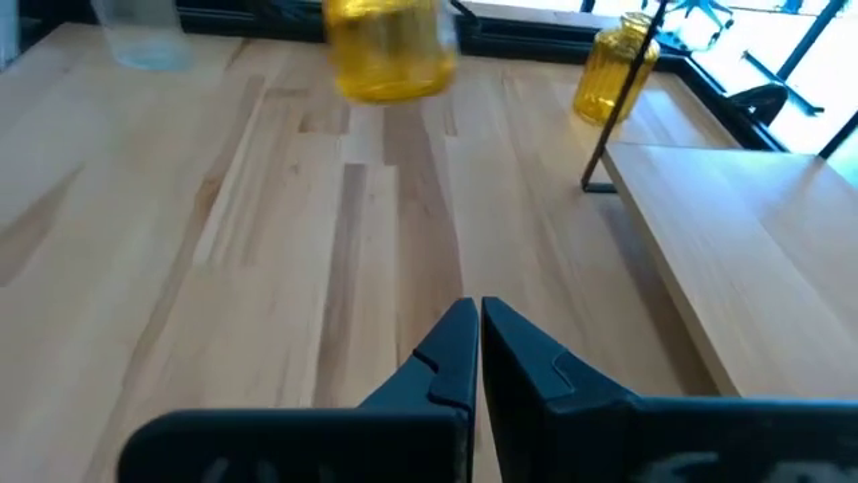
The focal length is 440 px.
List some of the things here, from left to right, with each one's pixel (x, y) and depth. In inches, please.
- clear plastic cup: [140, 34]; 15.8 in
- yellow glass jar: [606, 69]; 16.7 in
- wooden shelf: [755, 251]; 11.0 in

